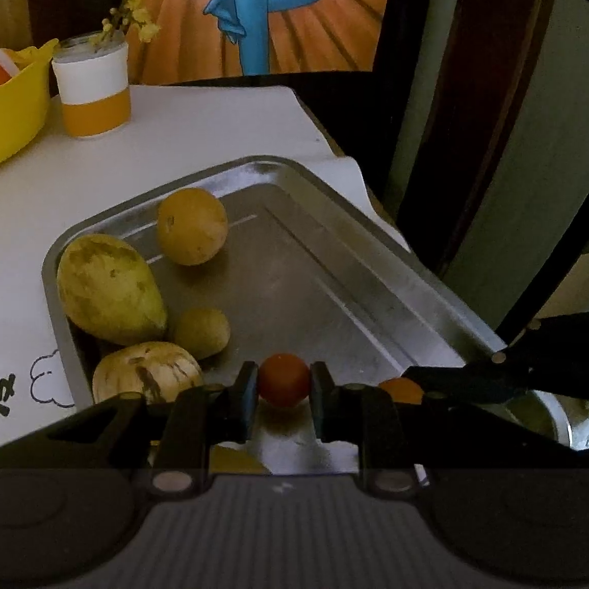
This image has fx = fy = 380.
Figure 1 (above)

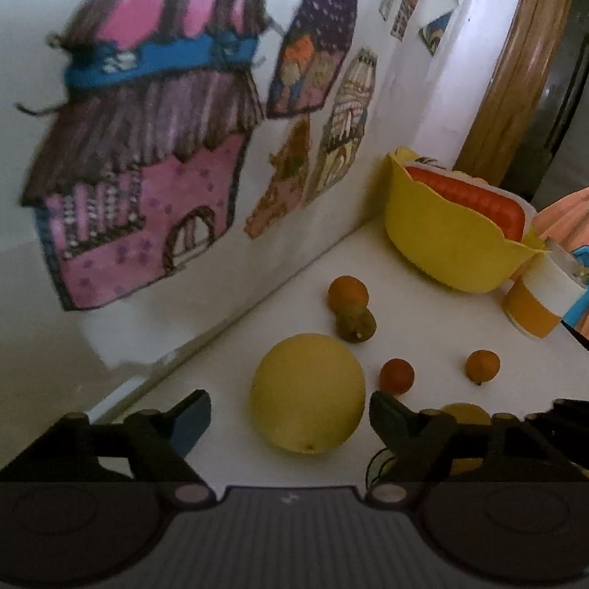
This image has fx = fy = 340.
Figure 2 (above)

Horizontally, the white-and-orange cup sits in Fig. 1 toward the left.
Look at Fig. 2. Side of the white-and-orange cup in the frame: right.
